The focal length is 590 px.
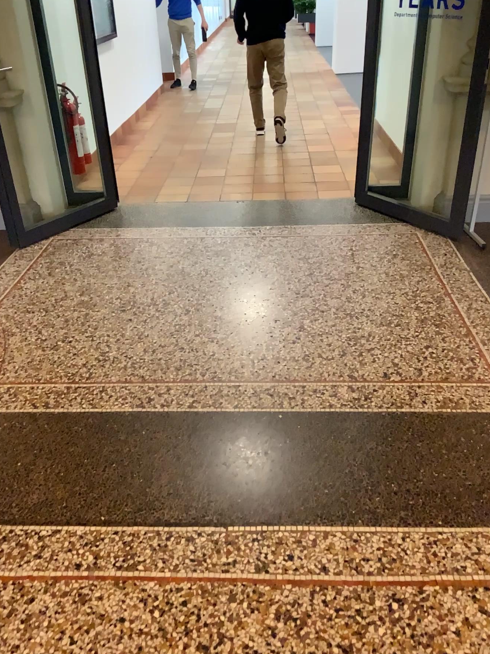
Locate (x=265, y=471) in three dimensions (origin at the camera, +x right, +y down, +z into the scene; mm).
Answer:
(71, 488, 2004)

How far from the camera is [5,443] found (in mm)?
2162

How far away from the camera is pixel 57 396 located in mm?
2406

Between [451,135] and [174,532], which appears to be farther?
[451,135]

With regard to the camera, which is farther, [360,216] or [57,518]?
[360,216]

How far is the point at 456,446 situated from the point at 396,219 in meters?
2.30

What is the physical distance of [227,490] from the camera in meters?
1.93

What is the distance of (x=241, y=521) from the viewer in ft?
5.95

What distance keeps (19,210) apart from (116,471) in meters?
2.58

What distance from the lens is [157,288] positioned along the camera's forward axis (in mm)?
3241

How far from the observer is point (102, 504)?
1880mm

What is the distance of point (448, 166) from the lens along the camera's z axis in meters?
3.81

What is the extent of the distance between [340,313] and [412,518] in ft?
4.30

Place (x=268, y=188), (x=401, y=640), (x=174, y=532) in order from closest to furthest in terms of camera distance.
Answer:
(x=401, y=640)
(x=174, y=532)
(x=268, y=188)

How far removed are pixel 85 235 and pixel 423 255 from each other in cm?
220

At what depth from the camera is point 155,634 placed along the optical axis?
1514 millimetres

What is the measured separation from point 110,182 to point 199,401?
94.6 inches

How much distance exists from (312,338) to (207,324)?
1.71 feet

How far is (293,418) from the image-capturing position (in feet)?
7.39

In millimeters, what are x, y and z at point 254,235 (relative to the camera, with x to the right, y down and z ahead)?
(64, -602, 3881)

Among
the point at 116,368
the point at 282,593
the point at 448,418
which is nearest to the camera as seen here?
the point at 282,593

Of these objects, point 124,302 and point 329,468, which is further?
point 124,302

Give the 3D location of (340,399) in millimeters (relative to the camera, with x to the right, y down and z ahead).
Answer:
(378, 285, 2339)
